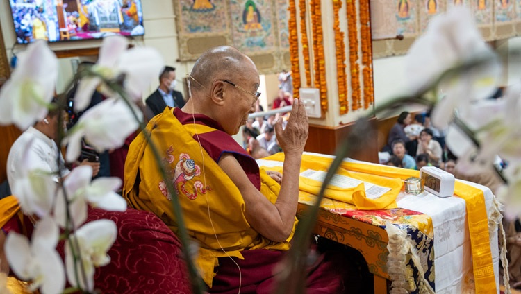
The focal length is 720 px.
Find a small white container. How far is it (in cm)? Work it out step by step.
Pixel: (437, 181)
Opposite edges: (419, 170), (453, 192)
Apparent size = √((453 - 419)² + (192 - 170)²) = 40 px
Real size ≈ 14.0 cm
Distance = focal length × real size / apparent size = 720 × 14.0 / 40 = 252.0 cm
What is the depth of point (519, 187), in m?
1.28
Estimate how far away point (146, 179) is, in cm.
238.8
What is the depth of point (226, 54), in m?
2.48
